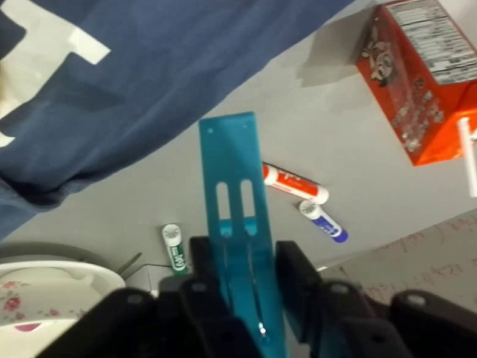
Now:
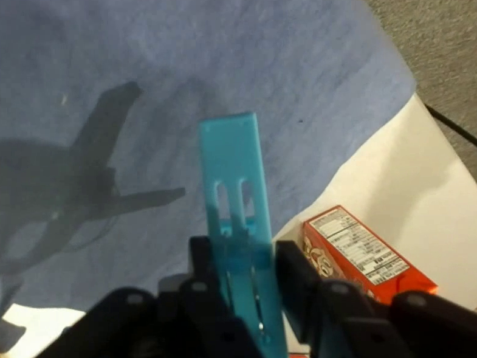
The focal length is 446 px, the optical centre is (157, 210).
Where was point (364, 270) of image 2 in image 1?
[433, 67]
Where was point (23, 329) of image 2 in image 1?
[21, 31]
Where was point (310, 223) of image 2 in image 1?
[387, 7]
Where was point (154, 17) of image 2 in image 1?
out of view
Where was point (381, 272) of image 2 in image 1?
[452, 74]
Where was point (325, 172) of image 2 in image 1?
out of view
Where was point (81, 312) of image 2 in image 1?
[91, 34]
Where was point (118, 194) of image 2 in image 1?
out of view
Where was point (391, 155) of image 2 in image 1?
out of view
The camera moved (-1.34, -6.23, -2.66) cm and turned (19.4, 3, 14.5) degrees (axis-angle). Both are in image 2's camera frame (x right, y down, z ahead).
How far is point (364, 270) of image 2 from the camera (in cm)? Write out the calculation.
Same point in image 1: (433, 67)
Lens distortion: small
With the camera's turn undone = (433, 67) rotated by (-19.4, -3, -14.5) degrees = (363, 168)
Shift in y = 168 − 270 = -102 px
Pixels from centre = 168 − 210 = -42 px
Depth = (focal length × move down − pixels from centre × move ahead) ÷ shift = (446 × (-6.23) − (-42) × (-2.66)) ÷ (-102) = (-2778.58 − 111.72) ÷ (-102) = -2890.3 ÷ (-102) = 28.3 cm
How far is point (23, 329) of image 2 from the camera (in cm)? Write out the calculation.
Same point in image 1: (21, 31)
Lens distortion: small
With the camera's turn undone = (21, 31) rotated by (-19.4, -3, -14.5) degrees = (-16, 228)
Shift in y = 228 − 329 = -101 px
Pixels from centre = 228 − 210 = 18 px
Depth = (focal length × move down − pixels from centre × move ahead) ÷ shift = (446 × (-6.23) − 18 × (-2.66)) ÷ (-101) = (-2778.58 − (-47.88)) ÷ (-101) = -2730.7 ÷ (-101) = 27.0 cm
